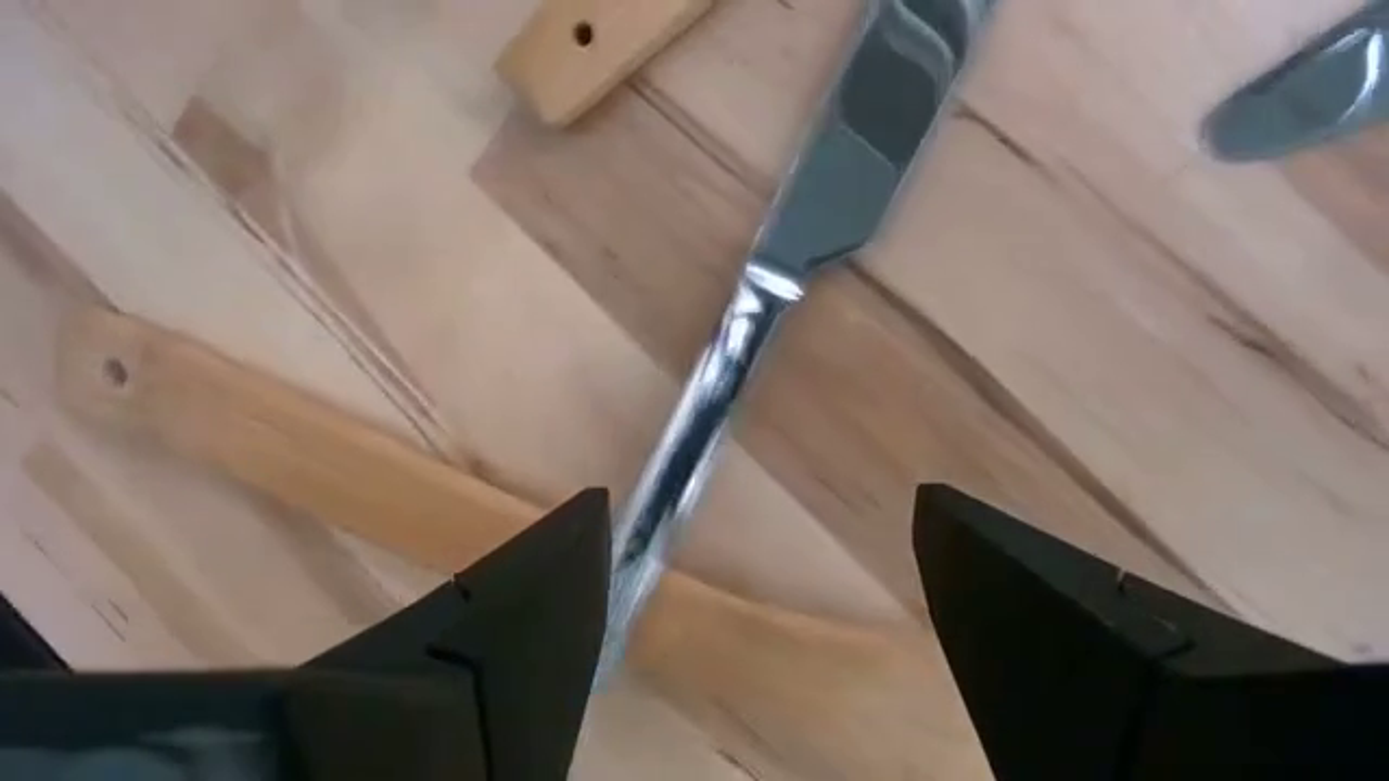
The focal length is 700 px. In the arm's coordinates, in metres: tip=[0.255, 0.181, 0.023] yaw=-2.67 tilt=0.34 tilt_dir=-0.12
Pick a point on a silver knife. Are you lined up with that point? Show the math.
Silver knife: pixel (747, 346)
Where the gripper would land: (803, 458)
Offset right in the picture ≈ -0.011 m
Offset up in the picture ≈ 0.022 m
Picture right, in the arm's axes = (cos(yaw), sin(yaw)) = (cos(-2.67), sin(-2.67)) = (-0.891, -0.454)
Picture up, in the arm's axes = (-sin(yaw), cos(yaw)) = (0.454, -0.891)
Move = offset right × picture right + offset up × picture up = -0.011 × (-0.891, -0.454) + 0.022 × (0.454, -0.891) = (0.020, -0.015) m
Target = tip + move = (0.255, 0.181) + (0.020, -0.015) = (0.275, 0.166) m
Distance to move = √(0.020² + (-0.015)²) = 0.025 m
Lined up (within 0.02 m)? 0.025 ≥ 0.02, so no
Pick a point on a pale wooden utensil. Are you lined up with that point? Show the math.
Pale wooden utensil: pixel (326, 478)
Where the gripper would land: (803, 458)
Offset right in the picture ≈ -0.112 m
Offset up in the picture ≈ -0.013 m
Picture right, in the arm's axes = (cos(yaw), sin(yaw)) = (cos(-2.67), sin(-2.67)) = (-0.891, -0.454)
Picture up, in the arm's axes = (-sin(yaw), cos(yaw)) = (0.454, -0.891)
Move = offset right × picture right + offset up × picture up = -0.112 × (-0.891, -0.454) + (-0.013) × (0.454, -0.891) = (0.094, 0.062) m
Target = tip + move = (0.255, 0.181) + (0.094, 0.062) = (0.349, 0.243) m
Distance to move = √(0.094² + 0.062²) = 0.113 m
Lined up (within 0.02 m)? 0.113 ≥ 0.02, so no
